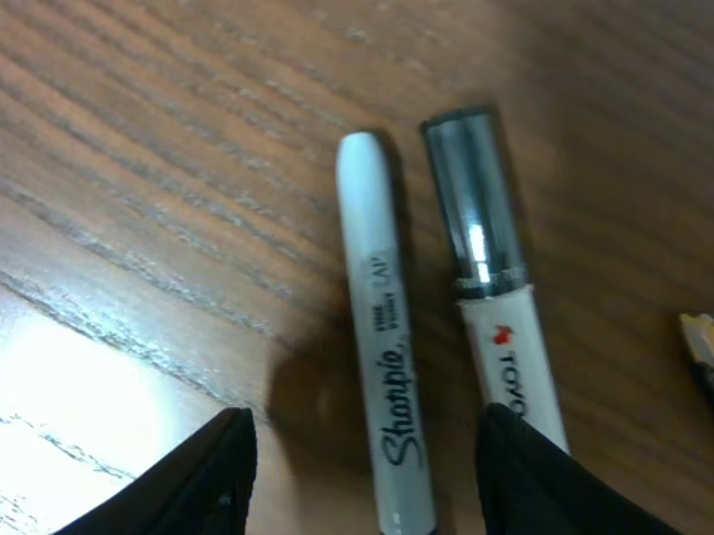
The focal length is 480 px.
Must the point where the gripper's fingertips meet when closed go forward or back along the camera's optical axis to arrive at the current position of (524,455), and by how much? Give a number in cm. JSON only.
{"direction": "back", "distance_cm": 2.2}

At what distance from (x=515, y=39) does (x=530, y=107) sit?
1.6 centimetres

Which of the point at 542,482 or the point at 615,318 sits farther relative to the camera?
the point at 615,318

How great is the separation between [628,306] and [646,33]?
0.213 feet

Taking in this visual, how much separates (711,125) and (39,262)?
0.159 metres

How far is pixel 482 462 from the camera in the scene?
0.305ft

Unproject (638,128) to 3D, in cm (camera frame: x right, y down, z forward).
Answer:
(6.7, -3.3, 11.3)

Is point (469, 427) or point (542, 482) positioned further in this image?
point (469, 427)

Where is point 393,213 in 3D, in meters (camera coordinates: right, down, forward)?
(0.008, -0.012, 0.109)

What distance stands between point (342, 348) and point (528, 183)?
0.058m

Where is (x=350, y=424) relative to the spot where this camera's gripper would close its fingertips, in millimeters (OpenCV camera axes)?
(-2, 2, 17)

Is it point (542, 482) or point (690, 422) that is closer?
point (542, 482)

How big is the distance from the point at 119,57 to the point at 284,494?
0.342ft

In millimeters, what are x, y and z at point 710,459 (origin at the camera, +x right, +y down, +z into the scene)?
(89, 49, 120)

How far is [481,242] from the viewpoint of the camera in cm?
10.0

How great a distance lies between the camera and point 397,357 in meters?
0.101

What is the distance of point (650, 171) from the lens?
0.374 feet

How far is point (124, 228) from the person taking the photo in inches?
4.16

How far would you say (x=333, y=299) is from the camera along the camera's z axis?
110 mm

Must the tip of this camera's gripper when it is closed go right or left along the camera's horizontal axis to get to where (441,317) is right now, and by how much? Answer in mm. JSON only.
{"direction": "right", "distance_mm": 19}

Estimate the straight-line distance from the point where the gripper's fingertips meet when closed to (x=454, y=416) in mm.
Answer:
29

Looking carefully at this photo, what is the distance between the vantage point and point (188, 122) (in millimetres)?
105

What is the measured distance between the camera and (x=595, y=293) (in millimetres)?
115

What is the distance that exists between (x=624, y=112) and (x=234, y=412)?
0.109m

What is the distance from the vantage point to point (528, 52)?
0.361ft
